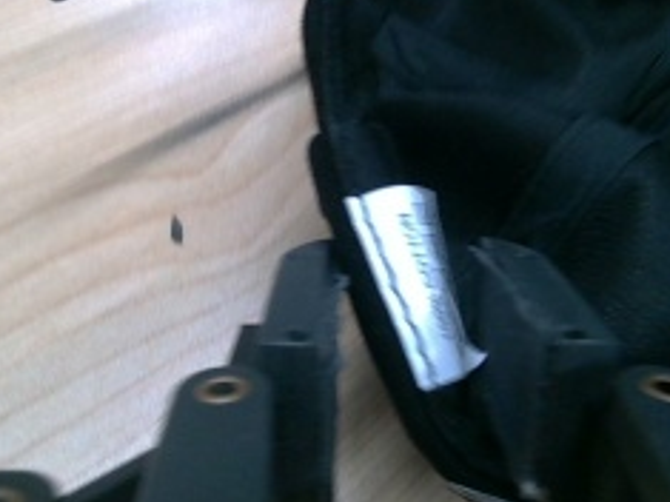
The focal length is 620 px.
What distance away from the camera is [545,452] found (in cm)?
7.5

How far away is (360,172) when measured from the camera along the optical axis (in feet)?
0.334

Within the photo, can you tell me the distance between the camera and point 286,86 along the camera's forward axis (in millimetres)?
174

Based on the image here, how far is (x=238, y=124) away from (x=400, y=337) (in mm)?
95

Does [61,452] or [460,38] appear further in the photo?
[460,38]

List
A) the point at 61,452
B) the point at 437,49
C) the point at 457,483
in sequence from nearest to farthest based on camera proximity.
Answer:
the point at 457,483 < the point at 61,452 < the point at 437,49

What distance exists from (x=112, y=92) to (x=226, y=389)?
0.400 feet

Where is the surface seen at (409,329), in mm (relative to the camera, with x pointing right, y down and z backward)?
(11, 12, -92)

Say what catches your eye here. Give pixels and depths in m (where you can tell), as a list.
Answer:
- white label (414, 292): 0.093 m
- cap (665, 129)

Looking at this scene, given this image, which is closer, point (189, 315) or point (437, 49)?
point (189, 315)

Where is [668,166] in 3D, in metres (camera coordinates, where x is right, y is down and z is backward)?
(0.059, -0.015, -0.109)

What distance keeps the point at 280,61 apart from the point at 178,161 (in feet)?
0.148

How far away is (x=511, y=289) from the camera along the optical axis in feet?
0.278

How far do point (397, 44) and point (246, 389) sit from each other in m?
0.122

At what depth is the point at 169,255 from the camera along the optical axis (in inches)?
5.71

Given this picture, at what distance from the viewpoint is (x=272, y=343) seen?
75 millimetres

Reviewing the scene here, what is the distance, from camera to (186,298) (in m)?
0.140

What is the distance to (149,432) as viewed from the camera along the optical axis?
4.92 inches
